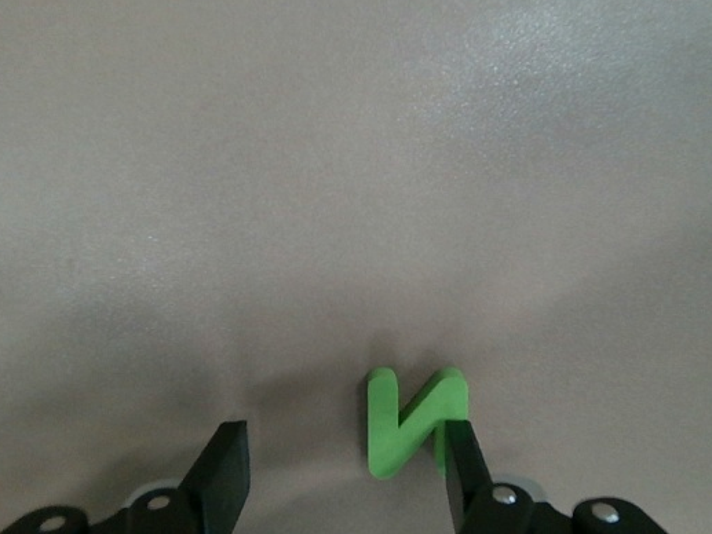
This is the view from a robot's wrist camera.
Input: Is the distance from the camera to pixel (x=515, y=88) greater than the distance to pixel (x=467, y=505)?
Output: Yes.
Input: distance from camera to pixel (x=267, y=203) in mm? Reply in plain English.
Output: In this image, the depth of pixel (x=267, y=203) is roughly 162 mm.
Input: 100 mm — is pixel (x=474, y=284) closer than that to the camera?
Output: No.
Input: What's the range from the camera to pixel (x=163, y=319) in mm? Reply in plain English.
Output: The picture puts pixel (x=163, y=319) at a depth of 168 mm.
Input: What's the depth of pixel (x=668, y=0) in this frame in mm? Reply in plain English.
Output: The range from the camera to pixel (x=668, y=0) is 148 mm.
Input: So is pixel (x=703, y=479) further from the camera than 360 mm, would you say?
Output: No.
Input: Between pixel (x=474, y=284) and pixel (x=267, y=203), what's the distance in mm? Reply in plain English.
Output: Pixel (x=474, y=284) and pixel (x=267, y=203) sit about 67 mm from each other.
